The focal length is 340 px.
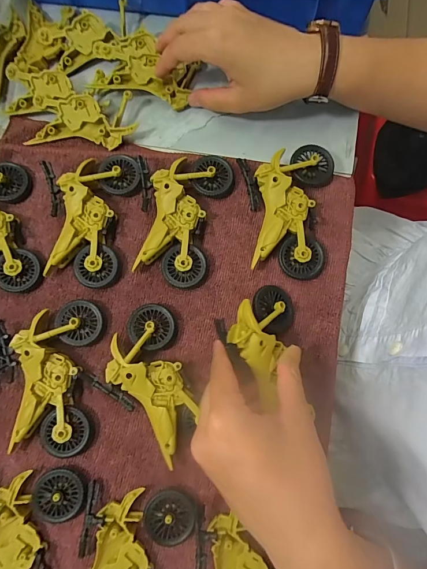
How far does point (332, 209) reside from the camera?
29.3cm

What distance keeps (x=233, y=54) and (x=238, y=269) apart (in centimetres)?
16.4

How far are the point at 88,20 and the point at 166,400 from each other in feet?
1.160

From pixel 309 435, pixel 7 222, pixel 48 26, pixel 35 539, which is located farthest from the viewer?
pixel 48 26

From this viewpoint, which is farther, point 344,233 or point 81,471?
point 344,233

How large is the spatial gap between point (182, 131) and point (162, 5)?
128 mm

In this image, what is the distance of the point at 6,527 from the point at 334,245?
332 mm

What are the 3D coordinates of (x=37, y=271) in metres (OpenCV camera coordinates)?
(-0.148, -0.010, 0.293)

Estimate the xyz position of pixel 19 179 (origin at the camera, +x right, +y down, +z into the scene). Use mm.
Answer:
(-171, -93, 310)

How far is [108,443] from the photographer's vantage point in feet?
0.869

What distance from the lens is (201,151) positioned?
323 mm

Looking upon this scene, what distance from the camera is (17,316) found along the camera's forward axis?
0.289m

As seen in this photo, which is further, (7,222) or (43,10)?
(43,10)

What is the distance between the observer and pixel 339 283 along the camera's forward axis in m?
0.280

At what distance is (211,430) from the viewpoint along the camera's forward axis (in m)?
0.186

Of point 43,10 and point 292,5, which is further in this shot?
point 43,10

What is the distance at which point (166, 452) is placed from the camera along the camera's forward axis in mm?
245

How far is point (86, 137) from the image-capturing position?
31.7 centimetres

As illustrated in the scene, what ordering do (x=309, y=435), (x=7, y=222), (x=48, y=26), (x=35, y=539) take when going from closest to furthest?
(x=309, y=435)
(x=35, y=539)
(x=7, y=222)
(x=48, y=26)

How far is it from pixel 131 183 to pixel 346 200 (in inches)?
7.47

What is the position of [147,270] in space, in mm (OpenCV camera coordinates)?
(-56, -12, 291)

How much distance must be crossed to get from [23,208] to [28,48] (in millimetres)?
163

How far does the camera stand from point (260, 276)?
285mm
